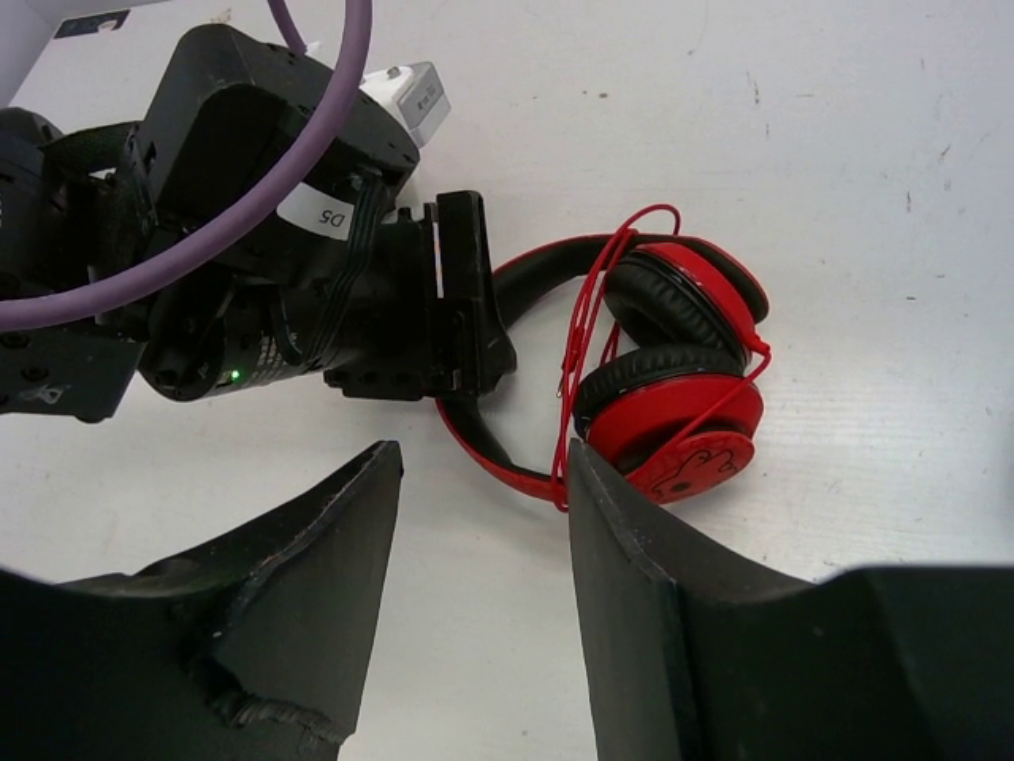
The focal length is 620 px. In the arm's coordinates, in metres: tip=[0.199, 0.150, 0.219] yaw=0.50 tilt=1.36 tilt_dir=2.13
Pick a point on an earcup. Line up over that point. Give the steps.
Earcup: at (650, 365)
Spot straight below the gripper: (603, 593)
Error right in the picture ≈ 0.040 m
Error up in the picture ≈ 0.085 m
Picture right, in the arm's axes = (cos(yaw), sin(yaw)) = (cos(0.50), sin(0.50)) = (0.878, 0.479)
Picture up, in the arm's axes = (-sin(yaw), cos(yaw)) = (-0.479, 0.878)
Move = error right · picture right + error up · picture up = 0.040 · (0.878, 0.479) + 0.085 · (-0.479, 0.878) = (-0.006, 0.094) m
Goal = tip + move = (0.199, 0.150) + (-0.006, 0.094) = (0.193, 0.244) m
Length of the move = √((-0.006)² + 0.094²) = 0.094 m
Lined up before the move (within 0.02 m)? 0.094 ≥ 0.02, so no
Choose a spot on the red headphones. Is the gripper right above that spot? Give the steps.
Red headphones: at (670, 411)
Spot straight below the gripper: (603, 593)
Error right in the picture ≈ 0.046 m
Error up in the picture ≈ 0.064 m
Picture right, in the arm's axes = (cos(yaw), sin(yaw)) = (cos(0.50), sin(0.50)) = (0.878, 0.479)
Picture up, in the arm's axes = (-sin(yaw), cos(yaw)) = (-0.479, 0.878)
Move = error right · picture right + error up · picture up = 0.046 · (0.878, 0.479) + 0.064 · (-0.479, 0.878) = (0.010, 0.078) m
Goal = tip + move = (0.199, 0.150) + (0.010, 0.078) = (0.209, 0.228) m
Length of the move = √(0.010² + 0.078²) = 0.079 m
Lined up (within 0.02 m)? 0.079 ≥ 0.02, so no
